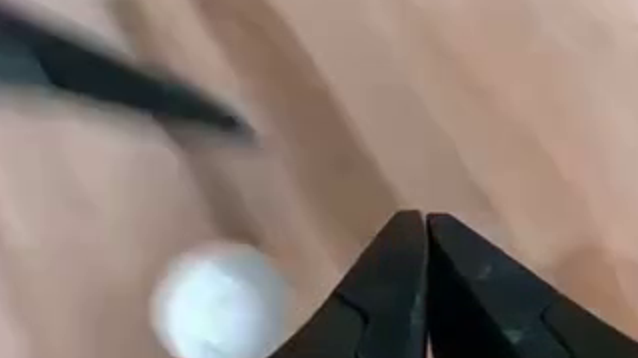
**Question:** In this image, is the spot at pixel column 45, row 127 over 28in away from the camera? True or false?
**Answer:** false

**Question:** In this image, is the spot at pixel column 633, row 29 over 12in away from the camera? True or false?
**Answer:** true

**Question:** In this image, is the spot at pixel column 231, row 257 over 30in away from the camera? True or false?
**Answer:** false

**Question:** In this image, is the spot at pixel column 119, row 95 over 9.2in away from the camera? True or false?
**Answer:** false

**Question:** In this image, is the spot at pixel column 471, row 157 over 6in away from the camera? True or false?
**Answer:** true

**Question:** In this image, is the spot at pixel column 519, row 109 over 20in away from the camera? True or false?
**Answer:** false

